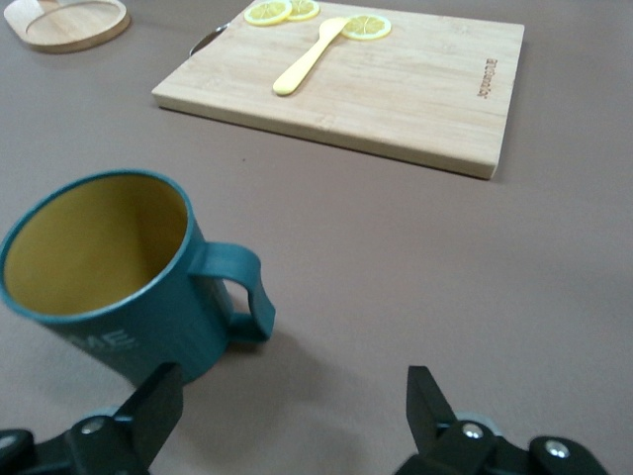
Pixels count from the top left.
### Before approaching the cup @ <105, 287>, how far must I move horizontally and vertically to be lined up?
left 11.4 cm, up 3.1 cm

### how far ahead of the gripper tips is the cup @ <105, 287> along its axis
5.9 cm

